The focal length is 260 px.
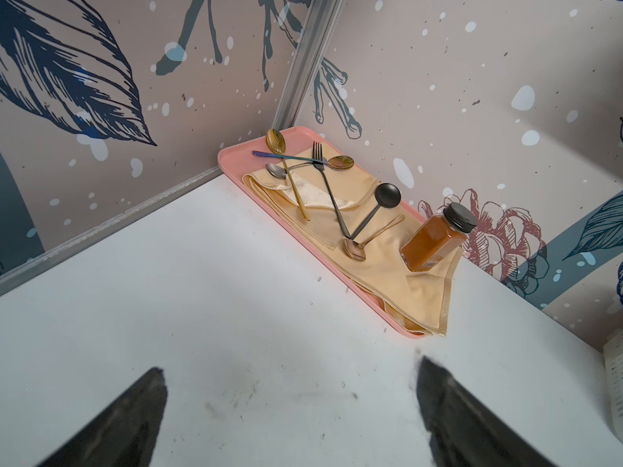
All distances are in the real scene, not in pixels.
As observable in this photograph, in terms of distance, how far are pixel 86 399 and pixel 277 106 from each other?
517mm

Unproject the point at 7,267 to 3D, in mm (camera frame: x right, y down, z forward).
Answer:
(-300, 32, 237)

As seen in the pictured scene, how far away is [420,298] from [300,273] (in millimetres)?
172

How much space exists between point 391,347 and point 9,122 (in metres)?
0.41

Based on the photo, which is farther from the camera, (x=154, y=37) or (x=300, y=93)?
(x=300, y=93)

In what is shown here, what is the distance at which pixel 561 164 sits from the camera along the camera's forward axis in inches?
18.00

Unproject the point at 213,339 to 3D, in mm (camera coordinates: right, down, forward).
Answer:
(-92, 93, 241)

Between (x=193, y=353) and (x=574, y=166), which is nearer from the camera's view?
(x=193, y=353)

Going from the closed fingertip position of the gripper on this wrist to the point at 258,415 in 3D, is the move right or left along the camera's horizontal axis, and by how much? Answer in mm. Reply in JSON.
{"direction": "left", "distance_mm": 38}

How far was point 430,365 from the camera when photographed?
9.5 centimetres

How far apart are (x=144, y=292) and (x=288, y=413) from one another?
169 millimetres

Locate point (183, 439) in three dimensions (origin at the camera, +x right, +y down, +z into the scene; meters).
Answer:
(-0.095, 0.143, 0.190)

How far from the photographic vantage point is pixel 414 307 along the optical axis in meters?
0.36

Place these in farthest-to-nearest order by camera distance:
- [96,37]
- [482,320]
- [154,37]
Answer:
[482,320], [154,37], [96,37]

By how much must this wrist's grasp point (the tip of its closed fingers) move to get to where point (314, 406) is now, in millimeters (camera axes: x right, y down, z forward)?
(9, 100, 148)

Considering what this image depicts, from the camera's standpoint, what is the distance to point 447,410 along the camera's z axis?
0.08 m

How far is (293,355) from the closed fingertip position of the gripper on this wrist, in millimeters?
181

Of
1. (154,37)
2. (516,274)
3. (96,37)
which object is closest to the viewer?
(96,37)

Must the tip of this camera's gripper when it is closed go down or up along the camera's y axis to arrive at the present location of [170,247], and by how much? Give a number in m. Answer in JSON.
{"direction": "up", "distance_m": 0.035}

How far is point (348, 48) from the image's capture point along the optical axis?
0.49 m

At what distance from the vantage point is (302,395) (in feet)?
0.80

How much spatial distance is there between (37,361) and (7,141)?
0.523 feet

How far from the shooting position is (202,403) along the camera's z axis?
208 millimetres

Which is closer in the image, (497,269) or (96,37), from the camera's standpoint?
(96,37)

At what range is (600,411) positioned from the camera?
40.6cm

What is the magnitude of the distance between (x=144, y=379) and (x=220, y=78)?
14.81 inches

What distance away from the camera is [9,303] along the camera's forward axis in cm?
19.1
